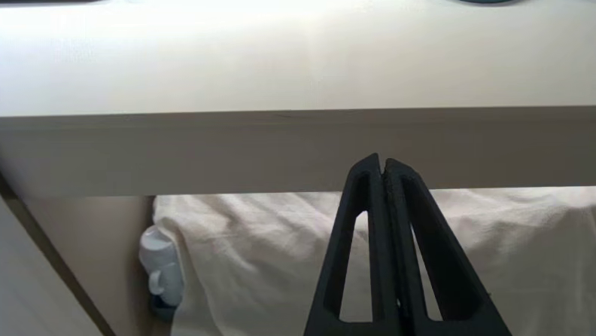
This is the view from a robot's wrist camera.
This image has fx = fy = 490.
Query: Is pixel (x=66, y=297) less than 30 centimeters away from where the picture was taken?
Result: no
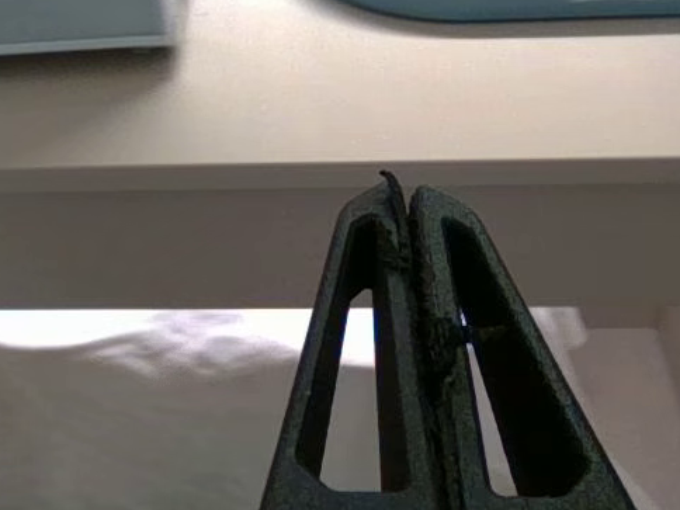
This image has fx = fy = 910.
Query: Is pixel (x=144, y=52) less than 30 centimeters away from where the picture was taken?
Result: no
